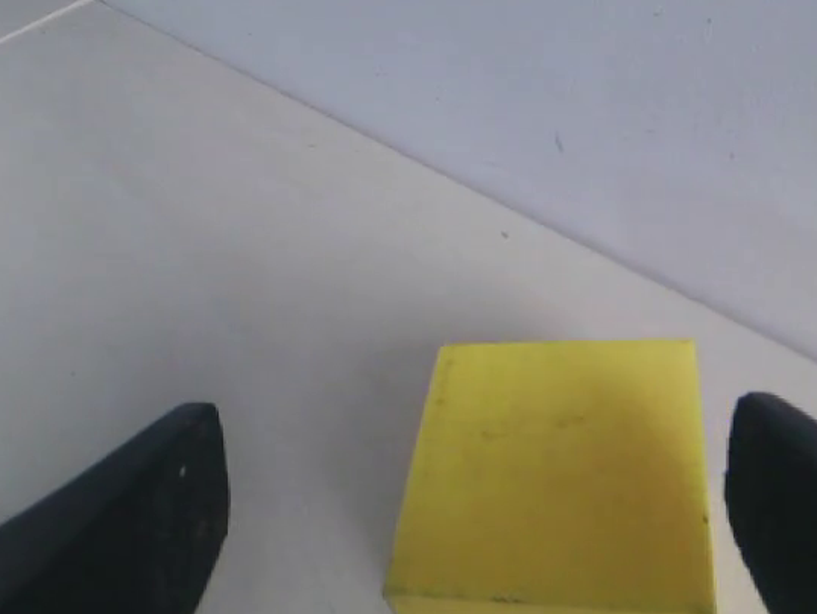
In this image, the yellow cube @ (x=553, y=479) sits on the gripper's right.
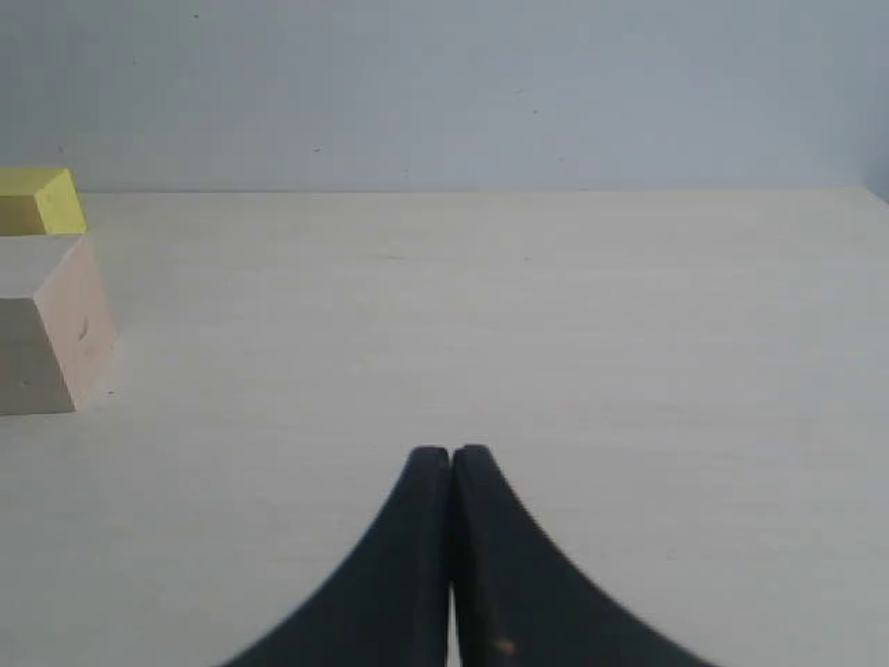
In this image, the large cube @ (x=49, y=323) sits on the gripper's left.
